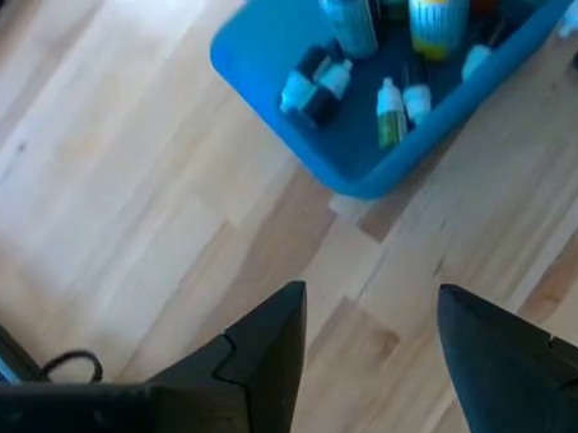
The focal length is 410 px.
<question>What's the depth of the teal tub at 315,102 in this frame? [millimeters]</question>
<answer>264 mm</answer>
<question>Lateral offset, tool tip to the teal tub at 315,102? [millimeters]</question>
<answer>28 mm to the left</answer>
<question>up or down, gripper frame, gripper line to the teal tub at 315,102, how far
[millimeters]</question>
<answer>44 mm up</answer>
